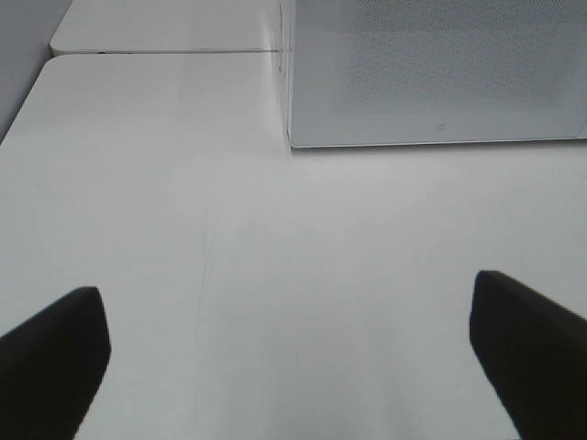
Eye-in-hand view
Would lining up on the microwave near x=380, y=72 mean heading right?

Yes.

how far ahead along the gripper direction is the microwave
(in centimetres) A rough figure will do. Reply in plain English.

Roughly 38 cm.

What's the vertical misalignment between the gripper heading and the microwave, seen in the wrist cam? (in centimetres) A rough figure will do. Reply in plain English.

The microwave is 3 cm up.

